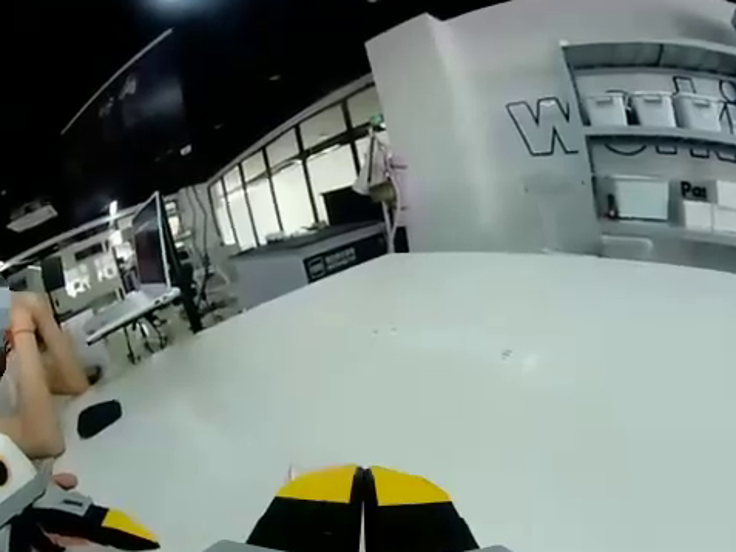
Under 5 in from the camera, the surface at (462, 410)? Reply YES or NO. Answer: NO.
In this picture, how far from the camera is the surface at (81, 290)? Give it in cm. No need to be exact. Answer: About 387 cm.
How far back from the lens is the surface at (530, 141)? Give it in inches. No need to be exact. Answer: About 78 in.
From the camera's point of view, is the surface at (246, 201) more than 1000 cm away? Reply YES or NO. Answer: NO.
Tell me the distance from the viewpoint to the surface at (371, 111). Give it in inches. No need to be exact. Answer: About 138 in.
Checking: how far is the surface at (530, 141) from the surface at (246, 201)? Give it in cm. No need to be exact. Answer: About 461 cm.
